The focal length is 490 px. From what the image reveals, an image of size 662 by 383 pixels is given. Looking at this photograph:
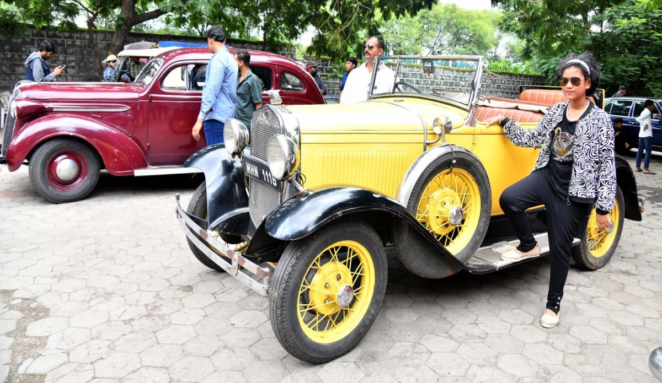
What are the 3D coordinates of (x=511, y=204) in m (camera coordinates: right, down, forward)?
(1.28, 0.09, 3.45)

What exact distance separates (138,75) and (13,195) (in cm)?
222

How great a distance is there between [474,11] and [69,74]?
130 feet

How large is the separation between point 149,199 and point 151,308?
10.1 feet

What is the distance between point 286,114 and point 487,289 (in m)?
2.15

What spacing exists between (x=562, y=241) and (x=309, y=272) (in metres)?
1.71

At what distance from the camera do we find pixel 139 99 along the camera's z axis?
20.1 ft

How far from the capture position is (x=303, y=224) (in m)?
2.50

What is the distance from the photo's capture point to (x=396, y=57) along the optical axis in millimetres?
4141

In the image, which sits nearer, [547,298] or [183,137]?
[547,298]

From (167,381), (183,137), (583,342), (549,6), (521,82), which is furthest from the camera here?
(521,82)

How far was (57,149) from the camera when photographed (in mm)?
5766

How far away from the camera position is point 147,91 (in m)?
6.16

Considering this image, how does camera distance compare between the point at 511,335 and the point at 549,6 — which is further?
the point at 549,6

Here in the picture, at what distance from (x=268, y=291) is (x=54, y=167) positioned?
4429 millimetres

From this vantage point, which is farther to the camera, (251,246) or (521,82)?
(521,82)

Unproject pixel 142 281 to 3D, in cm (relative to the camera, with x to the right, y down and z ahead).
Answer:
(-148, 71, 381)

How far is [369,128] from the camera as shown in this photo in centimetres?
319

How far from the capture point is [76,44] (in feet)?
39.0

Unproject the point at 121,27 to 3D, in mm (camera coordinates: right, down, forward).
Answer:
(-4463, -3505, 10391)

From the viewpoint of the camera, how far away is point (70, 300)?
3.48 meters

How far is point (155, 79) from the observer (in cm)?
621

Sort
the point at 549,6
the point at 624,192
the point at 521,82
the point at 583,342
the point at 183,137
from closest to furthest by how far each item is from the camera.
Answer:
1. the point at 583,342
2. the point at 624,192
3. the point at 183,137
4. the point at 549,6
5. the point at 521,82
